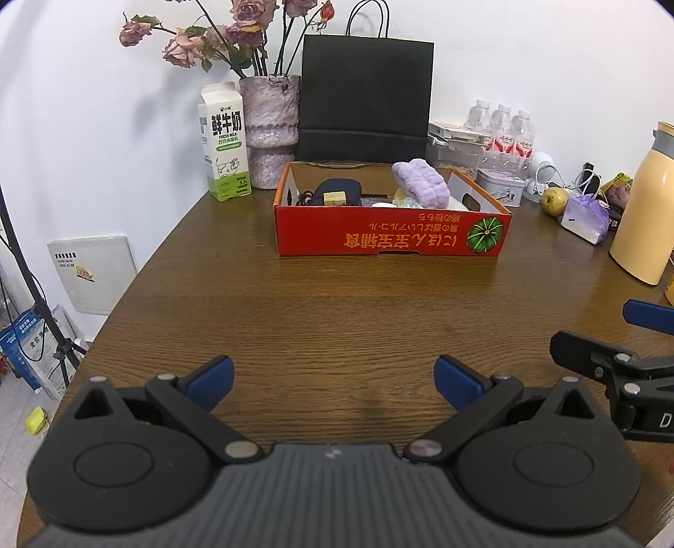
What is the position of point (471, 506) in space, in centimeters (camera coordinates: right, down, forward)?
(2.4, 4.0, 4.1)

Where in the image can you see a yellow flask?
(647, 202)

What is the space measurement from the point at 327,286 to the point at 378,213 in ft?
0.362

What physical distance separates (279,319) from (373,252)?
165mm

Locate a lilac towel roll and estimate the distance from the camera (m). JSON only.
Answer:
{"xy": [421, 181], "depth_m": 0.432}

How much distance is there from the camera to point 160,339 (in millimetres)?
280

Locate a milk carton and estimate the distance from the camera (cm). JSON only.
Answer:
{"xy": [226, 143], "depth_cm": 52.5}

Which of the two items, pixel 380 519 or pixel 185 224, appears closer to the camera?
pixel 380 519

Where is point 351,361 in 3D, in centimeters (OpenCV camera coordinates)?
(1.5, 7.1, 27.0)

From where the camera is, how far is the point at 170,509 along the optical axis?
38 mm

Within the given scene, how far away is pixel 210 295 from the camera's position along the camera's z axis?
34.2cm

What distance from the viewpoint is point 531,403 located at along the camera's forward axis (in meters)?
0.078

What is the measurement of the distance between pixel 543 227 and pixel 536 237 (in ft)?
0.250

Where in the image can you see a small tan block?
(335,198)

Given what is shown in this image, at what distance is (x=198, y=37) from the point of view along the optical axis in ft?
1.216

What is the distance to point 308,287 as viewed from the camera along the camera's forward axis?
0.356m

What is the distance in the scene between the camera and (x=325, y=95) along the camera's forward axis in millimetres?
528

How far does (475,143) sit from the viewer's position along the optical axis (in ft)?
1.800

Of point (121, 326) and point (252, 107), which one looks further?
point (252, 107)

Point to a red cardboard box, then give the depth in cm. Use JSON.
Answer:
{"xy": [392, 236], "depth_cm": 39.8}

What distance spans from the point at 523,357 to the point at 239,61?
2.125ft

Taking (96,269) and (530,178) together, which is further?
(96,269)

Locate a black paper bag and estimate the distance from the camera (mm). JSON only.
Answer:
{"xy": [365, 97], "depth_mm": 529}
